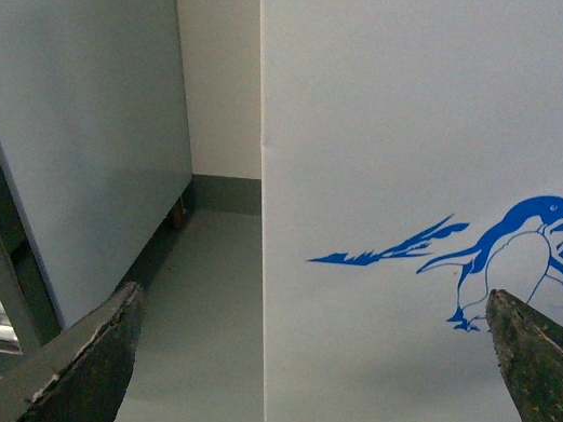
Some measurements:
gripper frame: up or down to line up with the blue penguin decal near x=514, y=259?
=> Move down.
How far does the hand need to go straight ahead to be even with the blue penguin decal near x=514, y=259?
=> The blue penguin decal near x=514, y=259: 16.2 cm.
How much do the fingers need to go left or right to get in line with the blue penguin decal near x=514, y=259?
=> Estimate: 15.6 cm to the right.
